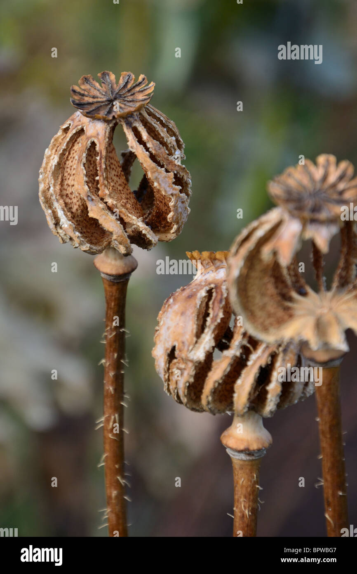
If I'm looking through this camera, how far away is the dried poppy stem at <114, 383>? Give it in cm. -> 21.4 centimetres.
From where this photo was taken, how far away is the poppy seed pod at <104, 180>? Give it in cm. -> 19.8 centimetres.
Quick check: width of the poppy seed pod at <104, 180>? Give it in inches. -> 1.0 inches.
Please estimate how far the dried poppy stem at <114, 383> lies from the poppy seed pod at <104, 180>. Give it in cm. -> 4.0 centimetres.
